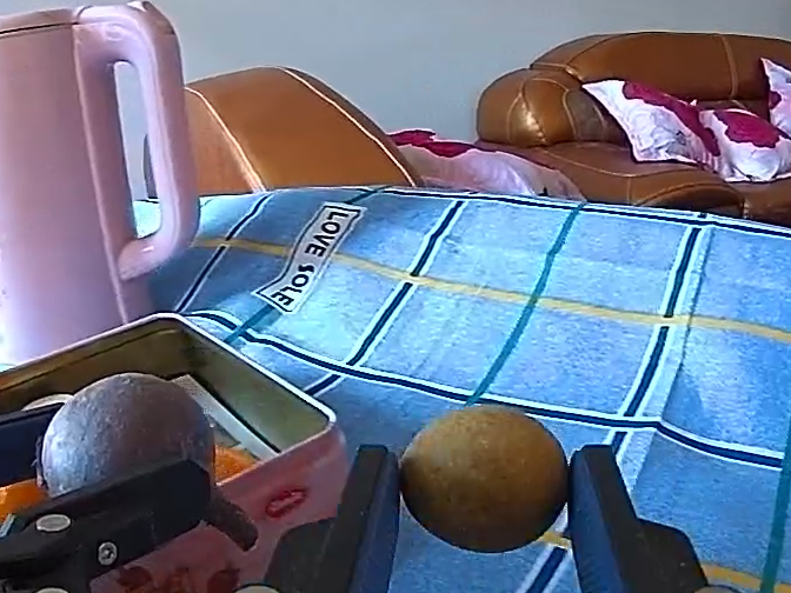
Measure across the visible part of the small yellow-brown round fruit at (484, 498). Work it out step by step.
Real size: about 2.6 cm
Opposite edges: (484, 405), (484, 553)
Size in pixels = 553 - 405 = 148 px
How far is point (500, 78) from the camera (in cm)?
265.1
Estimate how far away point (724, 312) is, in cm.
36.7
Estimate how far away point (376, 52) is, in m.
2.418
